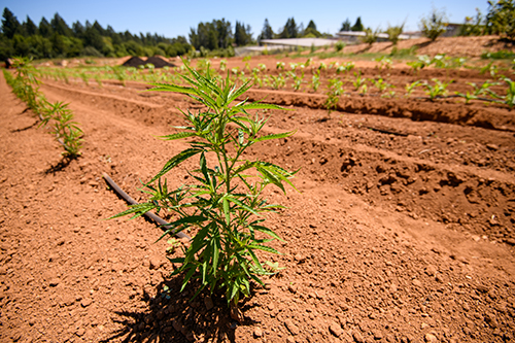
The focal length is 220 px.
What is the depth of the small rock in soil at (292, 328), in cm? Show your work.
Edges: (285, 321), (297, 334)
Real span ≈ 12.0 cm
Span in pixels = sqrt((297 - 285)^2 + (334 - 321)^2) = 18 px
Depth = focal length * real span / span in pixels = 220 * 12.0 / 18 = 146.7 cm
